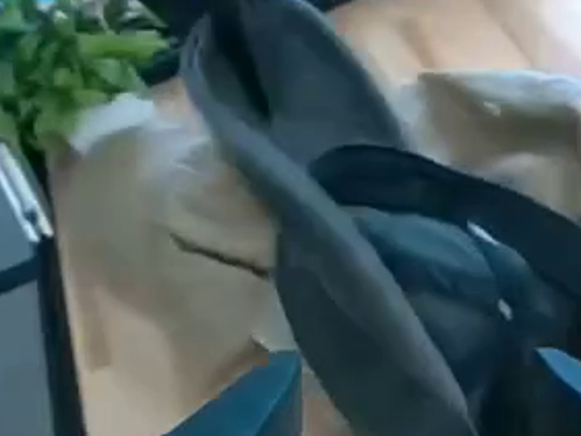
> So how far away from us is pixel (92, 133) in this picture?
About 49.8 centimeters from the camera.
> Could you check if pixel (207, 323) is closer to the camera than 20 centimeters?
no
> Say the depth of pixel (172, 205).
Maybe 50.5 centimeters.
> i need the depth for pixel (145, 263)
That's 48.3 centimeters.
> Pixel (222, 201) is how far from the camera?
I'd estimate 49.3 centimeters.
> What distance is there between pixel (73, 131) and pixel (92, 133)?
About 1.7 centimeters.
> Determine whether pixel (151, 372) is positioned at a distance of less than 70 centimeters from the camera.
yes
